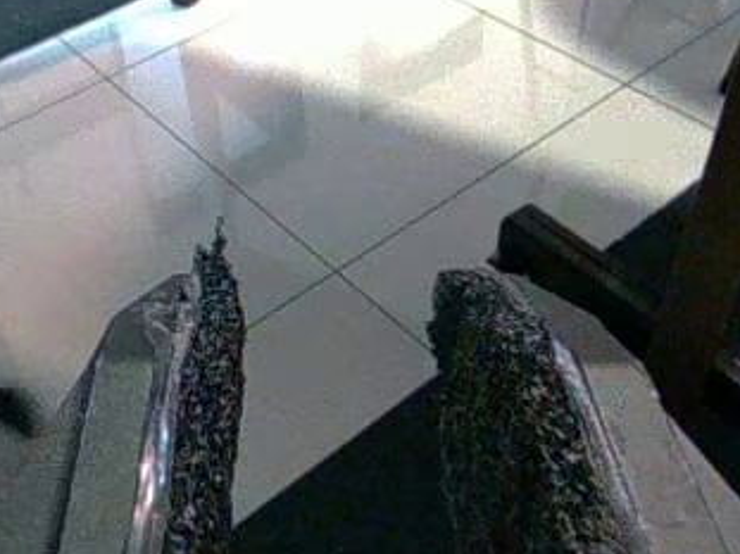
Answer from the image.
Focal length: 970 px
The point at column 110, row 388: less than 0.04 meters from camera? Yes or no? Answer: no
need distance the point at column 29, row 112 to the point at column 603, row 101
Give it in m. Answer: 0.77 meters
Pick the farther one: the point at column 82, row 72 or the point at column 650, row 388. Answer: the point at column 82, row 72
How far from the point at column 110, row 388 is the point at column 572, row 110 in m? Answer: 1.23 meters
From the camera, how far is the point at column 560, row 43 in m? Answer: 1.35 meters
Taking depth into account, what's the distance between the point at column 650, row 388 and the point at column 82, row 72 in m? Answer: 1.37 meters
